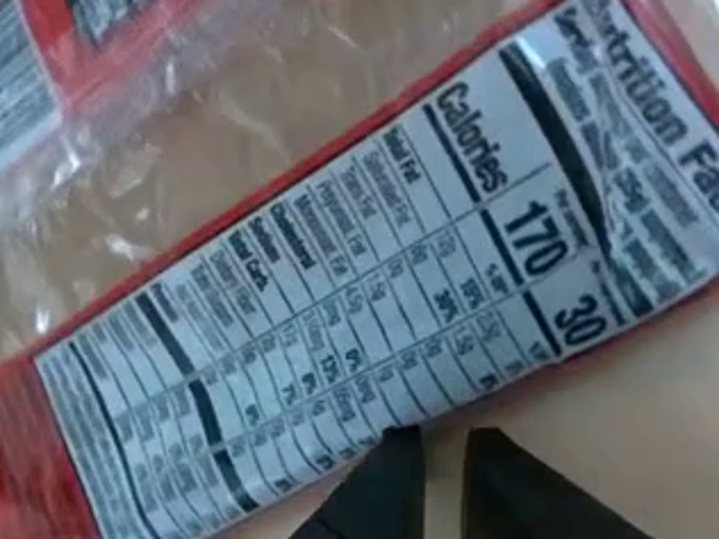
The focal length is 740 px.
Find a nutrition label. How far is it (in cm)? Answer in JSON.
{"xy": [549, 201], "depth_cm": 9.0}
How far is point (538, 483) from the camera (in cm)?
8.3
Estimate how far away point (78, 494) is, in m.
0.12
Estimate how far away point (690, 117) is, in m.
0.09
